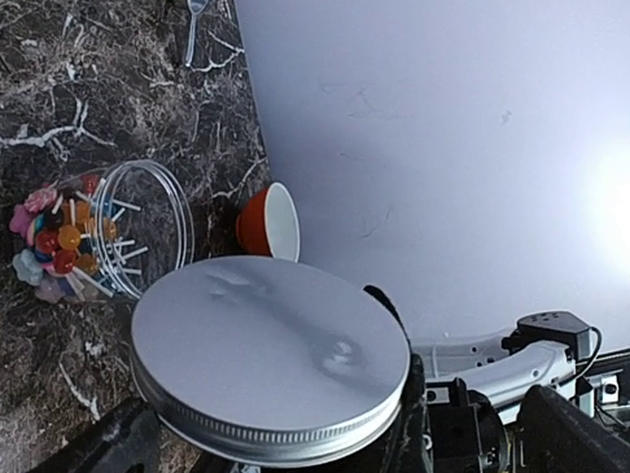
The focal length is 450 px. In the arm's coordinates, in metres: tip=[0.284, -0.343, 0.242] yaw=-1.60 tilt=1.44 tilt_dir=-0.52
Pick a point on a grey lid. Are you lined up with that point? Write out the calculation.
Grey lid: pixel (266, 358)
Spot straight below the gripper: (330, 425)
Error right in the picture ≈ 0.000 m
Error up in the picture ≈ 0.018 m
Picture right, in the arm's axes = (cos(yaw), sin(yaw)) = (cos(-1.60), sin(-1.60)) = (-0.029, -1.000)
Picture up, in the arm's axes = (-sin(yaw), cos(yaw)) = (1.000, -0.029)
Move = error right · picture right + error up · picture up = 0.000 · (-0.029, -1.000) + 0.018 · (1.000, -0.029) = (0.018, -0.001) m
Goal = tip + move = (0.284, -0.343) + (0.018, -0.001) = (0.302, -0.344) m
Distance to move = √(0.018² + (-0.001)²) = 0.018 m
Lined up (within 0.02 m)? 0.018 < 0.02, so yes
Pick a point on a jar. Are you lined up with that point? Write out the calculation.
Jar: pixel (139, 237)
Spot straight below the gripper: (330, 425)
Error right in the picture ≈ 0.156 m, after correcting for the viewing angle (in raw pixels, the point is left of the landing spot)
Error up in the picture ≈ 0.177 m
Picture right, in the arm's axes = (cos(yaw), sin(yaw)) = (cos(-1.60), sin(-1.60)) = (-0.029, -1.000)
Picture up, in the arm's axes = (-sin(yaw), cos(yaw)) = (1.000, -0.029)
Move = error right · picture right + error up · picture up = 0.156 · (-0.029, -1.000) + 0.177 · (1.000, -0.029) = (0.172, -0.161) m
Goal = tip + move = (0.284, -0.343) + (0.172, -0.161) = (0.456, -0.504) m
Distance to move = √(0.172² + (-0.161)²) = 0.236 m
Lined up (within 0.02 m)? 0.236 ≥ 0.02, so no
